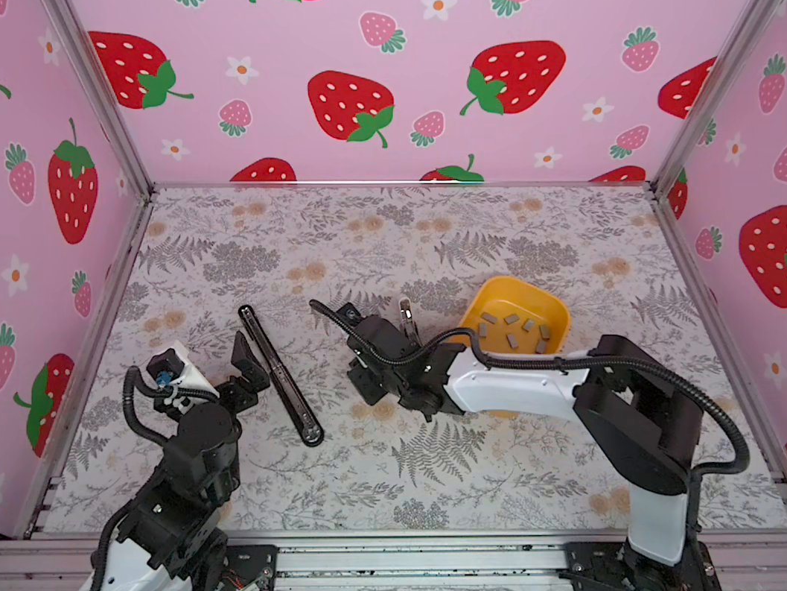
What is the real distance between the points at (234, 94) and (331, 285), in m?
0.43
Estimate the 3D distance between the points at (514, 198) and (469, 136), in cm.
17.6
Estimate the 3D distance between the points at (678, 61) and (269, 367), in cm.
95.8
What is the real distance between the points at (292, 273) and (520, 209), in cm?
51.6
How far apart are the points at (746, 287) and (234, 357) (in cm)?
89.3
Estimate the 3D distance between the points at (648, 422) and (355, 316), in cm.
41.9
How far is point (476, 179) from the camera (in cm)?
126.5
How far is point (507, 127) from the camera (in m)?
1.16
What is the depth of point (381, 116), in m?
1.14
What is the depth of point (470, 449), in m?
0.87
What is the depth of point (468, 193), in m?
1.23
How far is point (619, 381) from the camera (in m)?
0.54
